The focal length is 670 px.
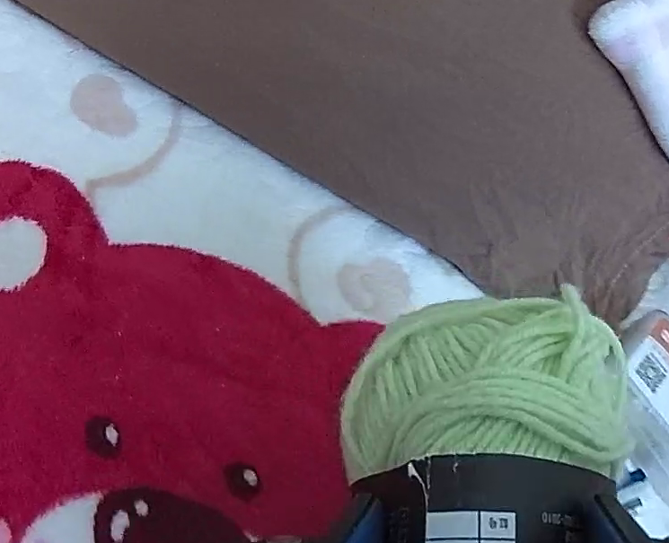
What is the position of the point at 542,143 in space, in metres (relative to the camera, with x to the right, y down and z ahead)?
(0.087, -0.057, 0.277)

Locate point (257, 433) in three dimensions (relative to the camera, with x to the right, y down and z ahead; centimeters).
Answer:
(-2.9, 5.7, 23.5)

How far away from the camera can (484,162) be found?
0.914 ft

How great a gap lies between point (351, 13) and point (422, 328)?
6.07 inches

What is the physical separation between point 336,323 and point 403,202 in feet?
0.20

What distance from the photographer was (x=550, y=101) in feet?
0.89

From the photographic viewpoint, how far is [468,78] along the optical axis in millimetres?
266

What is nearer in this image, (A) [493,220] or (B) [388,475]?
(B) [388,475]

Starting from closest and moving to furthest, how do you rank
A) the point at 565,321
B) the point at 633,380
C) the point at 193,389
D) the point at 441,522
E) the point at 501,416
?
the point at 441,522, the point at 501,416, the point at 565,321, the point at 193,389, the point at 633,380

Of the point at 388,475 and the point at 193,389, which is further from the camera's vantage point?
the point at 193,389

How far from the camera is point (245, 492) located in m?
0.22

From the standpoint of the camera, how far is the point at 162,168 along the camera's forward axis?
272mm

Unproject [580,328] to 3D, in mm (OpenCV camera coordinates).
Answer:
(61, 14, 160)

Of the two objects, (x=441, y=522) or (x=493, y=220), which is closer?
(x=441, y=522)

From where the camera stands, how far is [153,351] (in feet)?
0.77

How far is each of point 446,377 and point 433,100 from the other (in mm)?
153

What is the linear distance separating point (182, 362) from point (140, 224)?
0.06 m

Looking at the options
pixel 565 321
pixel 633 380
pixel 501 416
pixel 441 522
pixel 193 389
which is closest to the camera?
pixel 441 522

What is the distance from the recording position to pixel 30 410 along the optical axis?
0.678 feet

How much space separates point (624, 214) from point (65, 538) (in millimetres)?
270

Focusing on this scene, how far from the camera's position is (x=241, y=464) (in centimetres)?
22.6

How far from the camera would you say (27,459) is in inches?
7.80
